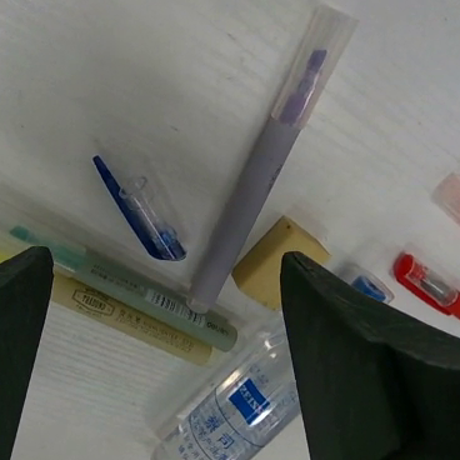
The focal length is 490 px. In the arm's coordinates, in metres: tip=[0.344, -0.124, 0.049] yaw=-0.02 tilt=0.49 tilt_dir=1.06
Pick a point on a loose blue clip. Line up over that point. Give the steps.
Loose blue clip: pixel (140, 209)
Spot straight below the gripper: (146, 213)
Offset right in the image: about -0.002 m
Offset up in the image: about 0.002 m
Image right, in the arm's axes = (cos(yaw), sin(yaw)) = (cos(-0.02), sin(-0.02)) = (1.000, -0.020)
Image up, in the arm's axes = (-sin(yaw), cos(yaw)) = (0.020, 1.000)
Move = offset right * image right + offset up * image up = -0.002 * (1.000, -0.020) + 0.002 * (0.020, 1.000) = (-0.002, 0.002) m
New position = tip + move = (0.344, -0.124) + (-0.002, 0.002) = (0.342, -0.122) m
Length of the move = sqrt((-0.002)^2 + 0.002^2) = 0.003 m
Lined up before the move (within 0.02 m)? 0.003 < 0.02, so yes
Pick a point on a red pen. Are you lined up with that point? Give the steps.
Red pen: pixel (443, 296)
Spot straight below the gripper: (146, 213)
Offset right in the image: about 0.131 m
Offset up in the image: about -0.051 m
Image right, in the arm's axes = (cos(yaw), sin(yaw)) = (cos(-0.02), sin(-0.02)) = (1.000, -0.020)
Image up, in the arm's axes = (-sin(yaw), cos(yaw)) = (0.020, 1.000)
Move = offset right * image right + offset up * image up = 0.131 * (1.000, -0.020) + (-0.051) * (0.020, 1.000) = (0.130, -0.054) m
New position = tip + move = (0.344, -0.124) + (0.130, -0.054) = (0.474, -0.178) m
Length of the move = sqrt(0.130^2 + (-0.054)^2) = 0.141 m
Lined up (within 0.02 m)? 0.141 >= 0.02, so no
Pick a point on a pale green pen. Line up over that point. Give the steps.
Pale green pen: pixel (146, 291)
Spot straight below the gripper: (146, 213)
Offset right in the image: about -0.001 m
Offset up in the image: about -0.031 m
Image right, in the arm's axes = (cos(yaw), sin(yaw)) = (cos(-0.02), sin(-0.02)) = (1.000, -0.020)
Image up, in the arm's axes = (-sin(yaw), cos(yaw)) = (0.020, 1.000)
Move = offset right * image right + offset up * image up = -0.001 * (1.000, -0.020) + (-0.031) * (0.020, 1.000) = (-0.002, -0.031) m
New position = tip + move = (0.344, -0.124) + (-0.002, -0.031) = (0.342, -0.155) m
Length of the move = sqrt((-0.002)^2 + (-0.031)^2) = 0.031 m
Lined up before the move (within 0.02 m)? 0.031 >= 0.02, so no
